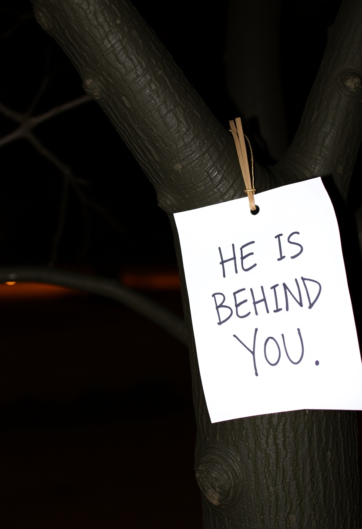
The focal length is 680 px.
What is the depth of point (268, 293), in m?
0.893
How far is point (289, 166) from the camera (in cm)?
100.3
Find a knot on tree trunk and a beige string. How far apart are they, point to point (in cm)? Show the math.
Knot on tree trunk: at (219, 475), depth ≈ 91.9 cm
Beige string: at (243, 159), depth ≈ 90.9 cm
Offset in the image plane ≈ 42.6 cm
Depth offset = 91.9 - 90.9 = 1.0 cm
Total distance = √(offset in the image plane² + depth offset²) = √(42.6² + 1.0²) = 42.6 cm
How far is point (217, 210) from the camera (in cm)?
90.2
